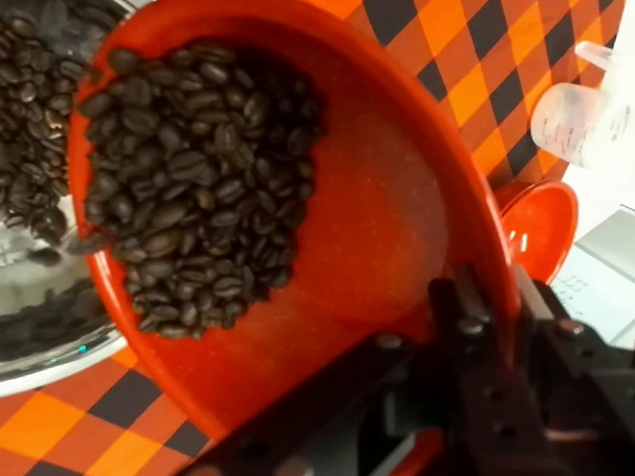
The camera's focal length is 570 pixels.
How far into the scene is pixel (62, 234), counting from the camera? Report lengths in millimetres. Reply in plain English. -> 320mm.
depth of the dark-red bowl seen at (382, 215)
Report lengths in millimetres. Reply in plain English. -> Looks like 188mm.
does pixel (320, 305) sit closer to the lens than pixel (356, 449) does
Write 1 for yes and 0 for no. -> 0
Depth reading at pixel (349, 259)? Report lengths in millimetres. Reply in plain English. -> Its depth is about 201mm.
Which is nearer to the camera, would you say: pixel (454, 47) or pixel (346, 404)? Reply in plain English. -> Pixel (346, 404) sits closer.
